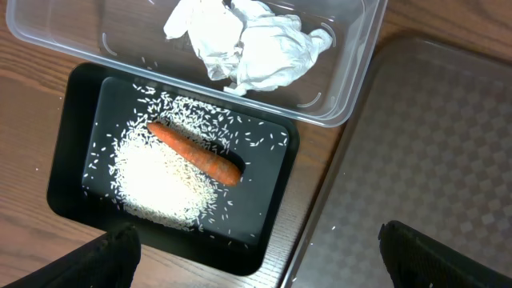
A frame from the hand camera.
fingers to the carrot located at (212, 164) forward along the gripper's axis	18.8 cm
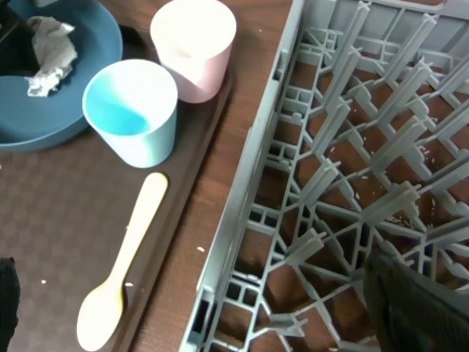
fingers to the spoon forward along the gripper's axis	14.2 cm
